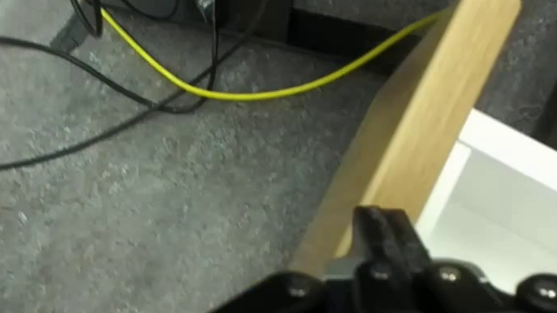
Along the camera's viewing axis, the spot at pixel (541, 65) is 109.7cm out.
Along the camera's viewing axis, the spot at pixel (164, 251) is 103.5cm out.
Between the spot at pixel (154, 215) and the spot at pixel (164, 251), the distance is 6.7cm.
Measured from the camera, the spot at pixel (175, 126) is 106.4cm away.
The spot at pixel (154, 215) lies at roughly 104.3cm from the camera.
